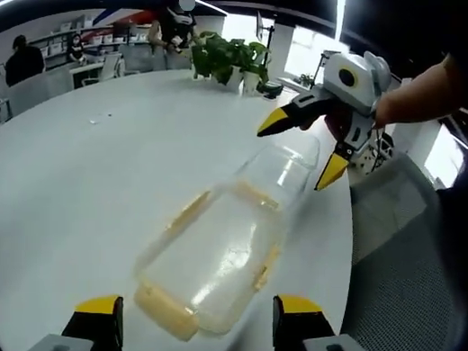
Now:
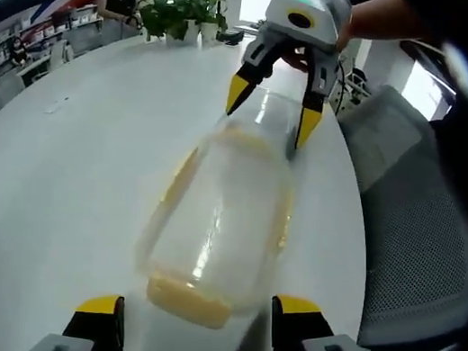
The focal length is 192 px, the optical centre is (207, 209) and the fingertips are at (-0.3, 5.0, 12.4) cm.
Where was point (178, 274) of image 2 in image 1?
[165, 288]
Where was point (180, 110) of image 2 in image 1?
[205, 154]
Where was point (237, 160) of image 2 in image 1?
[242, 211]
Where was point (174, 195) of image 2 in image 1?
[178, 226]
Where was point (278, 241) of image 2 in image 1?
[255, 283]
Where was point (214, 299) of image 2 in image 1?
[190, 314]
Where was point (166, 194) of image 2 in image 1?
[172, 224]
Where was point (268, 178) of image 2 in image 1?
[266, 231]
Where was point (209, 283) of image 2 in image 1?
[189, 301]
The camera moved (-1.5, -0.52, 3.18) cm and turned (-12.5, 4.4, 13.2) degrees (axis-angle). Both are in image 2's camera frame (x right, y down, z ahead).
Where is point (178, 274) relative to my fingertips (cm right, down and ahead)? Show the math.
Match in image 1: (165, 288)
Lens distortion: too large to triangulate
Depth ≈ 14.1 cm
Right of the camera ≈ -2.2 cm
Down from the camera ≈ 5.1 cm
From the fingertips = (right, down, depth) - fingertips = (-2.2, 5.1, 14.1) - (-0.3, 5.0, 12.4) = (-1.9, 0.1, 1.7) cm
Is that point where the fingertips would close? no
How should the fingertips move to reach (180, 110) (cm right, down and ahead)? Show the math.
Match in image 1: (205, 154)
Lens distortion: too large to triangulate
Depth ≈ 25.8 cm
Right of the camera ≈ -4.0 cm
Down from the camera ≈ -14.8 cm
From the fingertips = (right, down, depth) - fingertips = (-4.0, -14.8, 25.8) - (-0.3, 5.0, 12.4) = (-3.7, -19.8, 13.4) cm
Is that point where the fingertips would close? no
